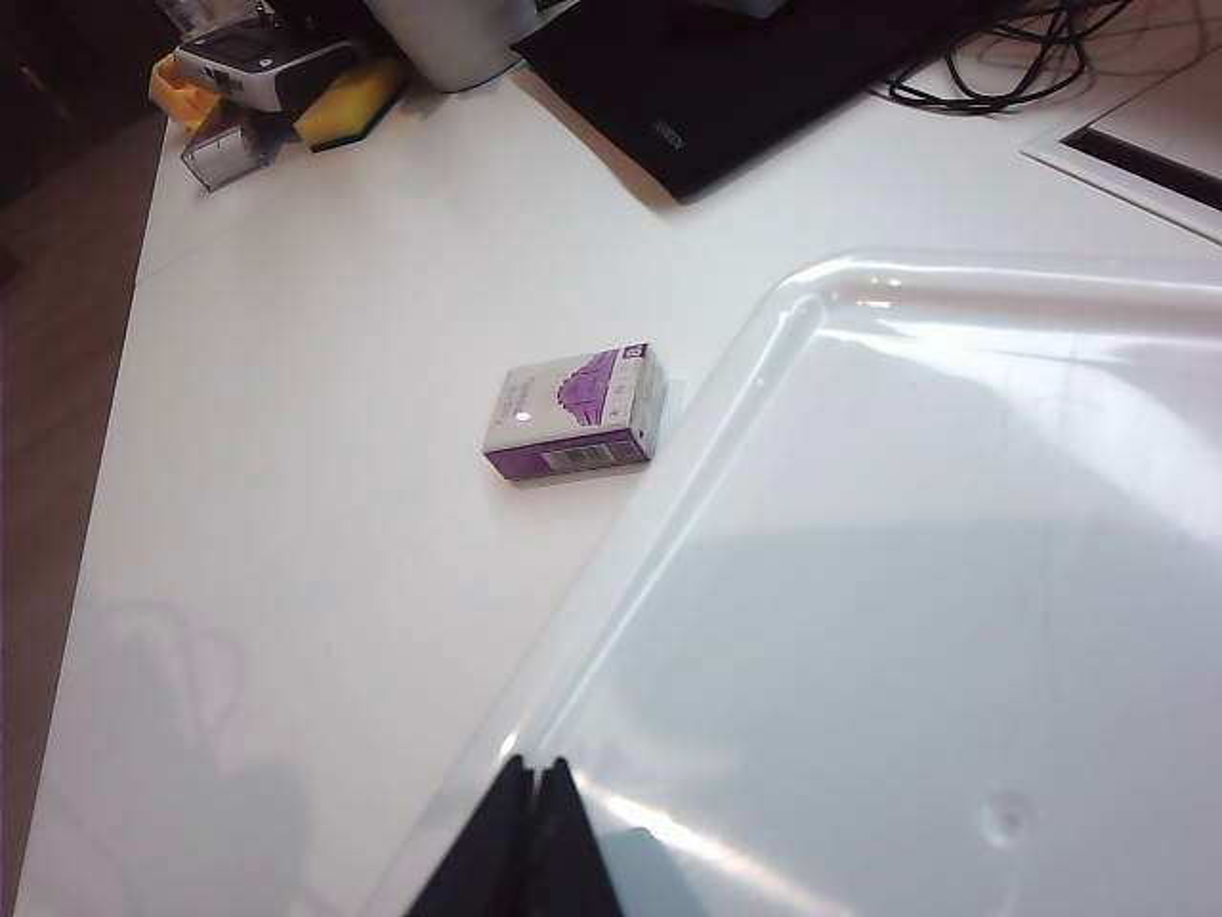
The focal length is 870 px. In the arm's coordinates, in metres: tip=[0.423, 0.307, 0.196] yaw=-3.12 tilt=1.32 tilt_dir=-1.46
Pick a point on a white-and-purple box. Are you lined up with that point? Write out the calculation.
White-and-purple box: at (575, 409)
Going straight down, the gripper lands: below the image
Error right in the image ≈ -0.074 m
Error up in the image ≈ 0.238 m
Image right, in the arm's axes = (cos(yaw), sin(yaw)) = (cos(-3.12), sin(-3.12)) = (-1.000, -0.022)
Image up, in the arm's axes = (-sin(yaw), cos(yaw)) = (0.022, -1.000)
Move = error right × image right + error up × image up = -0.074 × (-1.000, -0.022) + 0.238 × (0.022, -1.000) = (0.079, -0.236) m
Goal = tip + move = (0.423, 0.307) + (0.079, -0.236) = (0.502, 0.071) m
Length of the move = √(0.079² + (-0.236)²) = 0.249 m
Lined up (within 0.02 m)? 0.249 ≥ 0.02, so no
